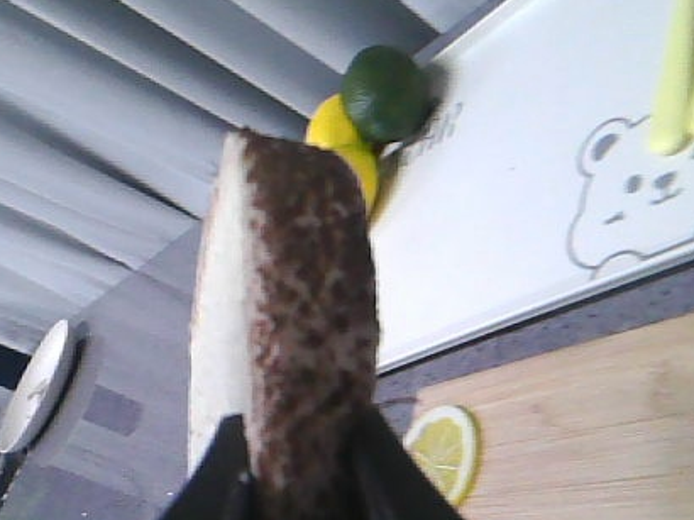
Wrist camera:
What's the camera's distance to the cutting board at (671,451)? -> 31.2 cm
Guess how far the bread at (283,317) is from the lens. -> 9.0 cm
Depth of the lemon slice at (446,451) from the viewer? -> 40.6 cm
Am I right that the tray at (569,146) is closer to the camera than the surface at (73,510), or not? (yes/no) -> yes
Find the distance between the surface at (148,29) and the camera. -> 79.3 cm
How do the surface at (383,207) and the surface at (479,437) compare, which is closer to the camera? -> the surface at (479,437)
the depth at the surface at (374,229)? -> 61.2 cm
Check whether the surface at (628,116) lies at a greater depth than the surface at (231,322). (yes/no) -> yes
